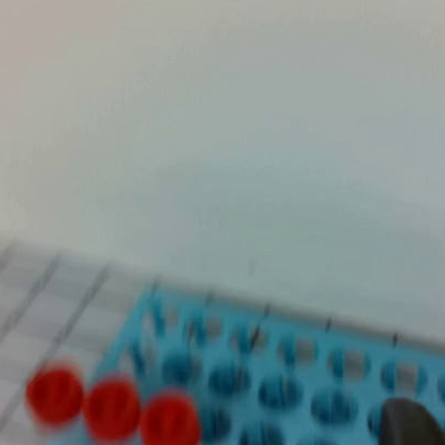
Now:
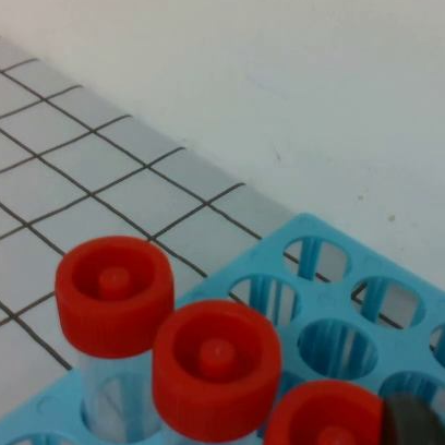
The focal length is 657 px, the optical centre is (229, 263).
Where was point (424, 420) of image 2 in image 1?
on the gripper
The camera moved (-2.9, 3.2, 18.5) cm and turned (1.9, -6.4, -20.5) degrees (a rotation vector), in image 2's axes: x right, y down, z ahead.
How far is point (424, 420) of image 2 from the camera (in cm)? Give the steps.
In image 1: it moves with the camera, so can't triangulate
Depth ≈ 10.2 cm
